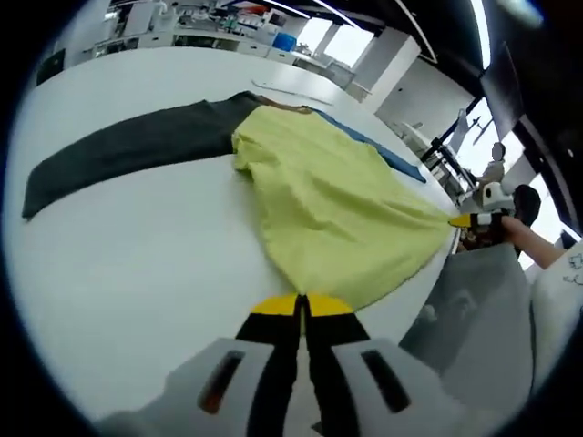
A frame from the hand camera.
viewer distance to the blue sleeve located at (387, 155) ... 47 cm.
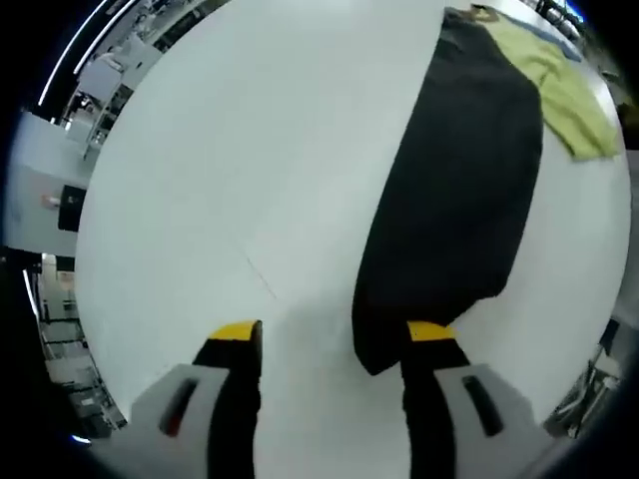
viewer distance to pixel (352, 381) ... 13 cm.
